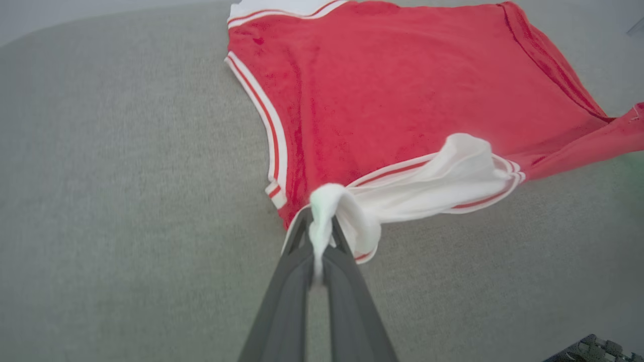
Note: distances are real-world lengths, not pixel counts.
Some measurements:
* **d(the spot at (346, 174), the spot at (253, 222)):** 8.5cm
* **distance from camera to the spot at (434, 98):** 25.5cm
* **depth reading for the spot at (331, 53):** 26.8cm
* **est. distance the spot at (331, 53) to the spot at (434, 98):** 12.1cm
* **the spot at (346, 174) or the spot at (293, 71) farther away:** the spot at (293, 71)
